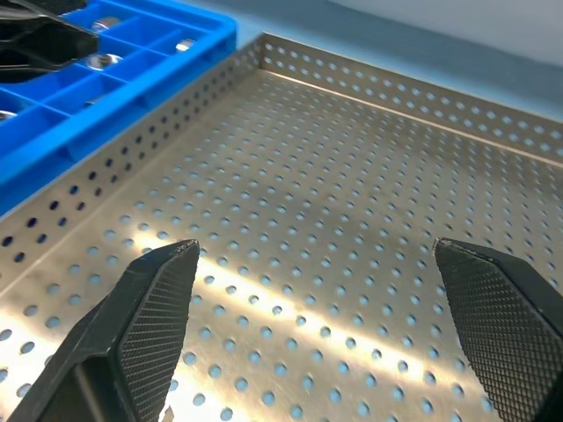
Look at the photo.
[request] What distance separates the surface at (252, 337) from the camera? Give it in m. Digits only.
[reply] 0.206
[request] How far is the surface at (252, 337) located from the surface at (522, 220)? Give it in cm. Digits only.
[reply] 26.3
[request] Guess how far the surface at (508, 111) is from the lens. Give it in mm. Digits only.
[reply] 350
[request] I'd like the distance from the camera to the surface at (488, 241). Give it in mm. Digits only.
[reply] 286
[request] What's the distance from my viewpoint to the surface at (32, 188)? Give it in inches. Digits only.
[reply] 8.4
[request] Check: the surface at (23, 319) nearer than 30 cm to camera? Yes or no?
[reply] yes
